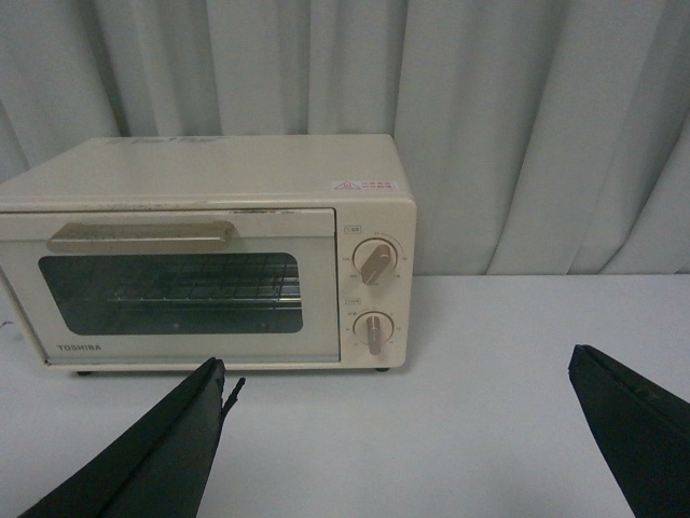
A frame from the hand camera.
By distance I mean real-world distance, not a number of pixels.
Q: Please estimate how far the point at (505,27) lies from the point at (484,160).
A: 14.2 cm.
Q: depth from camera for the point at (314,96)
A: 47.4 cm.
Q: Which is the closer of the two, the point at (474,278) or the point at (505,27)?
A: The point at (505,27).
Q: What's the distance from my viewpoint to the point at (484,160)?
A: 51.6 cm.
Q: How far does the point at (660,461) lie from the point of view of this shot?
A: 7.5 cm.
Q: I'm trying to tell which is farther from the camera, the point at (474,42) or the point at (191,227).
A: The point at (474,42).
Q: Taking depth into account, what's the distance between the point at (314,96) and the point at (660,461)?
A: 46.5 cm.
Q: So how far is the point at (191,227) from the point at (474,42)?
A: 34.2 cm.
